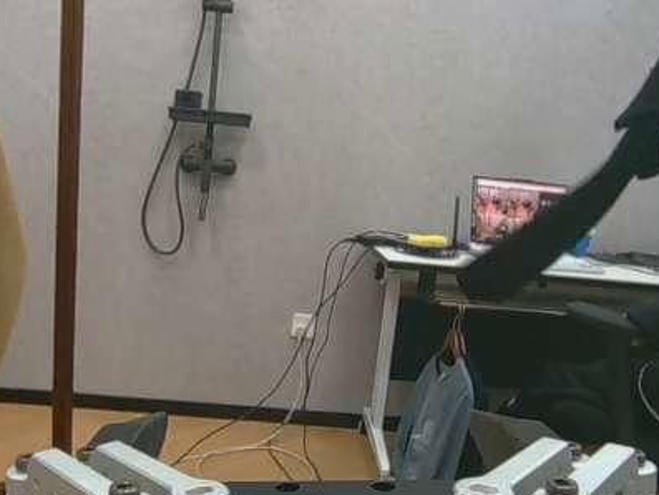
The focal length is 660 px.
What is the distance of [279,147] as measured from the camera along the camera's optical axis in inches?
92.03

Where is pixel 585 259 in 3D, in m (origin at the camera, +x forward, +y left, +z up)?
(2.268, -0.861, -0.044)

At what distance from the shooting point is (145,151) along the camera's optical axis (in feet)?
7.512

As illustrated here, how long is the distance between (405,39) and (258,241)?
0.879 m

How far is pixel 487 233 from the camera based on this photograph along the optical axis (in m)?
2.194

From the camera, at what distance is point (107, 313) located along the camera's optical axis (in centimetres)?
235.5

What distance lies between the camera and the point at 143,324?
2.375 metres

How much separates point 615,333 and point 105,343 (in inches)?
67.51

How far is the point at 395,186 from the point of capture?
7.881 ft

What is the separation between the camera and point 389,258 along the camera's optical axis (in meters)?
1.928

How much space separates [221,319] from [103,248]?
49.9cm

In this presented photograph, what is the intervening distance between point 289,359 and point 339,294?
31.0 cm

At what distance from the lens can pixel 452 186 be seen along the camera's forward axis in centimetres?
242.3

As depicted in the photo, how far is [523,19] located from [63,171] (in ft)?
5.518

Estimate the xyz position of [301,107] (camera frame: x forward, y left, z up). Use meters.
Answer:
(2.326, 0.101, 0.492)

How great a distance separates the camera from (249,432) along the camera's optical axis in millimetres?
2368

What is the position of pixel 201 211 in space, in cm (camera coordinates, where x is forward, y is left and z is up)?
(227.2, 44.6, 12.3)

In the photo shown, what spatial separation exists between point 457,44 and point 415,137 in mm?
348
